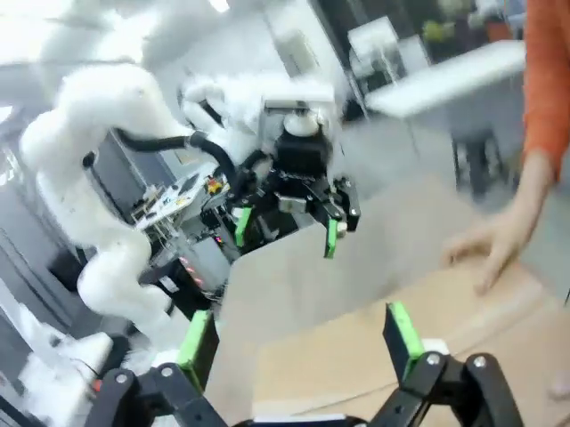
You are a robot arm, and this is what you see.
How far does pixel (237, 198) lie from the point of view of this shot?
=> That's 34.6 cm.
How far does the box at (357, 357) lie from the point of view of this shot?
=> That's 32.5 cm.
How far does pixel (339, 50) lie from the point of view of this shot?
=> That's 474.4 cm.
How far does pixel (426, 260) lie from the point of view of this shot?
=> That's 53.4 cm.
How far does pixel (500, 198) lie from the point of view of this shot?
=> That's 181.9 cm.
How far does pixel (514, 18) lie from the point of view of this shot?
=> That's 275.7 cm.
